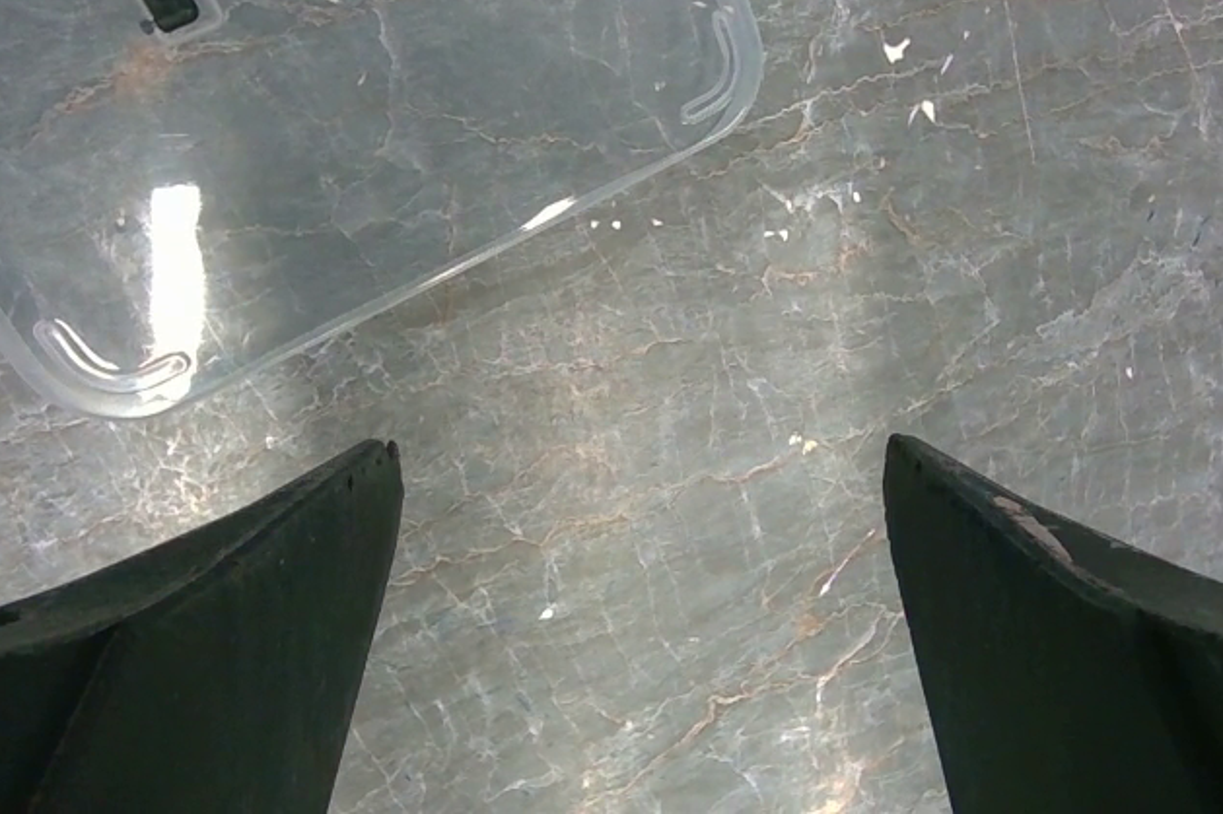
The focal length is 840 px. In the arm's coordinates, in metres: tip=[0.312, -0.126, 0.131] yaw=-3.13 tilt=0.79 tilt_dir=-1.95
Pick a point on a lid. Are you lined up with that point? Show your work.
Lid: at (209, 105)
Spot straight below the gripper: (500, 349)
Gap right in the picture ≈ -0.075 m
Gap up in the picture ≈ 0.071 m
Picture right, in the arm's axes = (cos(yaw), sin(yaw)) = (cos(-3.13), sin(-3.13)) = (-1.000, -0.012)
Picture up, in the arm's axes = (-sin(yaw), cos(yaw)) = (0.012, -1.000)
Move = gap right · picture right + gap up · picture up = -0.075 · (-1.000, -0.012) + 0.071 · (0.012, -1.000) = (0.076, -0.070) m
Target = tip + move = (0.312, -0.126) + (0.076, -0.070) = (0.388, -0.196) m
Distance to move = √(0.076² + (-0.070)²) = 0.103 m
Lined up (within 0.02 m)? 0.103 ≥ 0.02, so no
